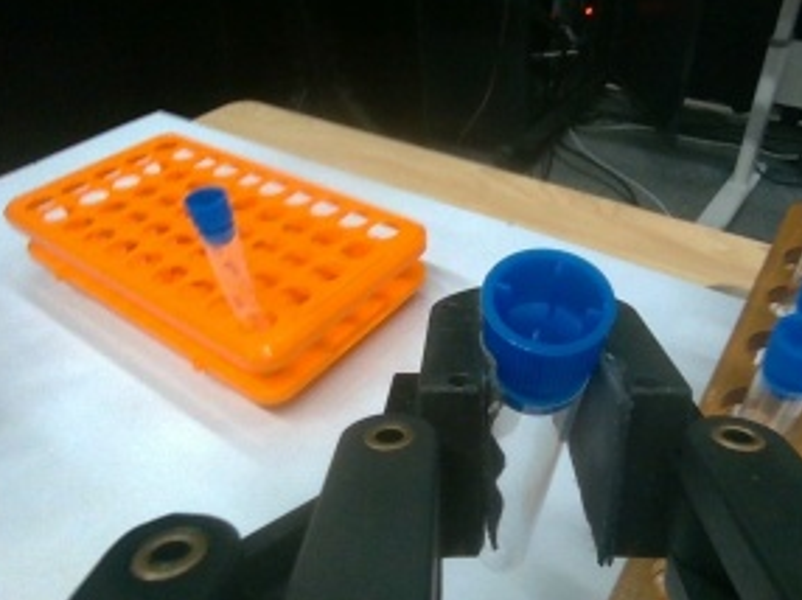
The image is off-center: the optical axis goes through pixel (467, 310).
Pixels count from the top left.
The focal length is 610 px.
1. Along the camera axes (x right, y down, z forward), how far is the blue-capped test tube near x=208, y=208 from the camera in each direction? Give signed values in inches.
(-3.9, -1.5, 9.1)
